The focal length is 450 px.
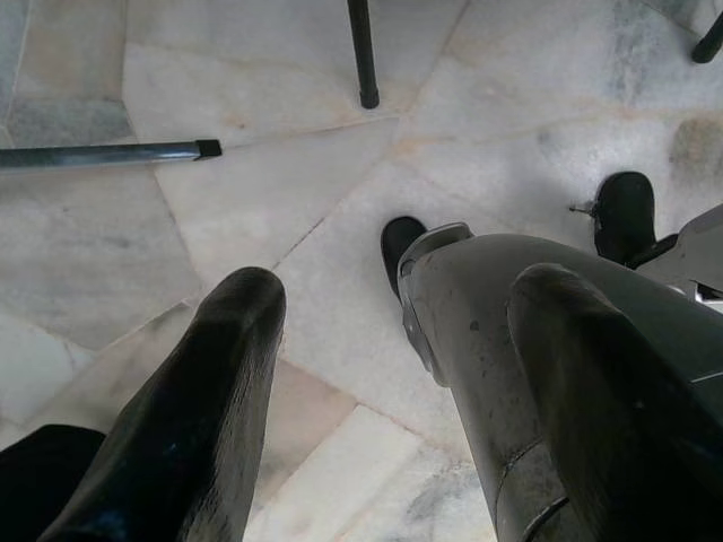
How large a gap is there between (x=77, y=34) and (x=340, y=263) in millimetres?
438

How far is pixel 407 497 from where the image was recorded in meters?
0.644

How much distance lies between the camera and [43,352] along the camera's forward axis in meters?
0.630

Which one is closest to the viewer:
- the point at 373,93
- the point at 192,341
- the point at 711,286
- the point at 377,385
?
the point at 192,341

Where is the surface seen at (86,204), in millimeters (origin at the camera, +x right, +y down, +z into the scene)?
(-373, -91, 602)

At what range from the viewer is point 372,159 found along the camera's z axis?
0.578 meters

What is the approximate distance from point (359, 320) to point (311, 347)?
0.251 ft

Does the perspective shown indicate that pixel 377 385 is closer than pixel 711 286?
No

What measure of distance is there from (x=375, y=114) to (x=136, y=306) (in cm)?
41.6

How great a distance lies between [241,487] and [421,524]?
67.8 centimetres

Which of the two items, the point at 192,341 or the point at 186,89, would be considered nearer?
the point at 192,341

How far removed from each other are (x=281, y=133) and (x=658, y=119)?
0.477 meters

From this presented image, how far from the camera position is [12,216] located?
1.979ft

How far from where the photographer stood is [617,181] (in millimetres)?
562

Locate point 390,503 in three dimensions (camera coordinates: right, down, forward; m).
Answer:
(0.041, 0.334, 0.646)

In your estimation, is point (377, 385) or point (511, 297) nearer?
point (511, 297)

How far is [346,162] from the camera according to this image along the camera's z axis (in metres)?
0.579

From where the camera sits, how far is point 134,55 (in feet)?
1.844

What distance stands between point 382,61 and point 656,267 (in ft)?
1.296

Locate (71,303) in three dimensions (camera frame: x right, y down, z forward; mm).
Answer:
(-405, 44, 621)

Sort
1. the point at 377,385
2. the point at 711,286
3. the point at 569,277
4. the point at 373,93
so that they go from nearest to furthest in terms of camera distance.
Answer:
1. the point at 569,277
2. the point at 711,286
3. the point at 373,93
4. the point at 377,385

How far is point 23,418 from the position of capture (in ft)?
2.109

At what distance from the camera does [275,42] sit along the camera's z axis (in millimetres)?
558
